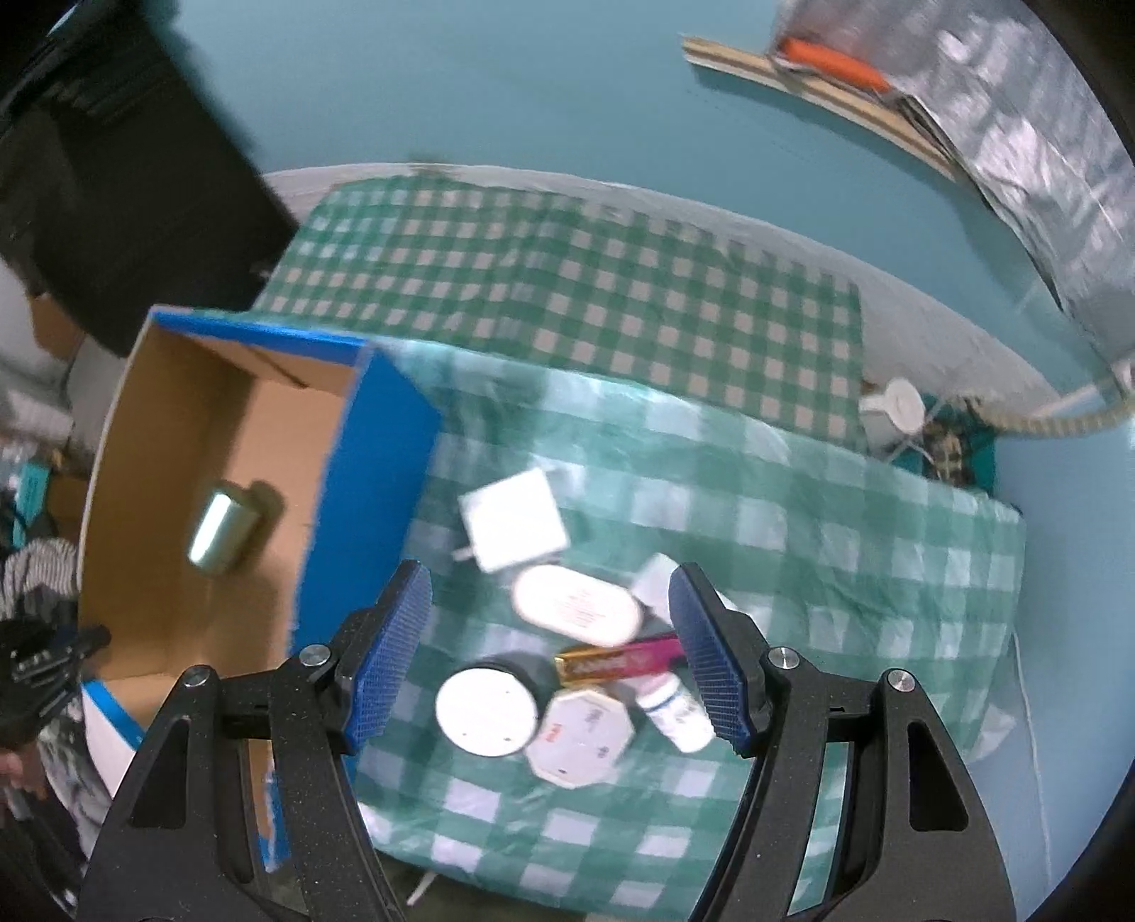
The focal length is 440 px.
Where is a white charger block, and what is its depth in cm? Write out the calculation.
Pixel: (513, 522)
Opposite edges: (468, 538), (557, 507)
Span in pixels = sqrt((557 - 468)^2 + (538 - 507)^2) = 94 px
Actual span: about 5.4 cm
Depth = focal length * actual span / span in pixels = 440 * 5.4 / 94 = 25.3 cm
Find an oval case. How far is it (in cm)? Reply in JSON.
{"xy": [577, 605], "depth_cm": 23.0}
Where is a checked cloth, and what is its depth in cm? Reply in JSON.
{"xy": [816, 511], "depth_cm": 25.3}
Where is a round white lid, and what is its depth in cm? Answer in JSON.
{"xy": [486, 711], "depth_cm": 21.8}
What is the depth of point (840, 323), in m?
0.62
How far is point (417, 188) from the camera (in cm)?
75.0
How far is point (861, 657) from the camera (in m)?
0.23
